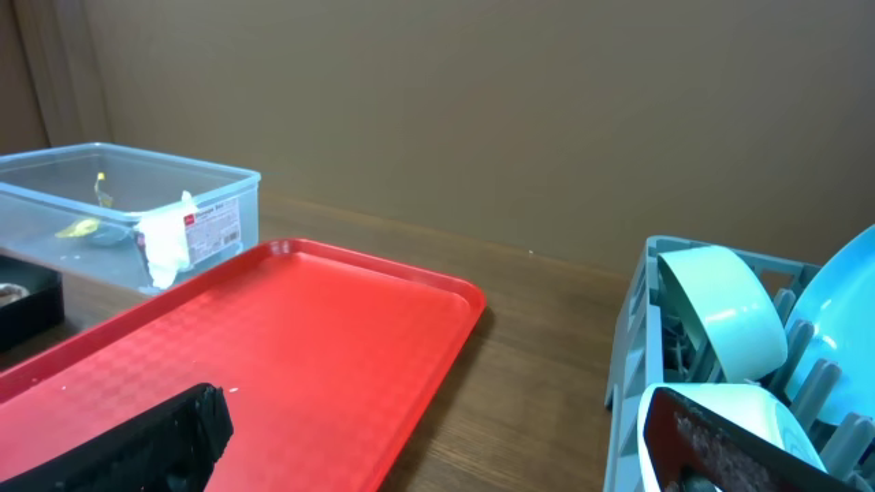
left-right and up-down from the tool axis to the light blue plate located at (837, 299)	32.8 centimeters to the right; 11.8 centimeters down
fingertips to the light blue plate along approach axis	23.8 centimeters
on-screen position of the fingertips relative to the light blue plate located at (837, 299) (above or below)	below
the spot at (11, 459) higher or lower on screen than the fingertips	lower
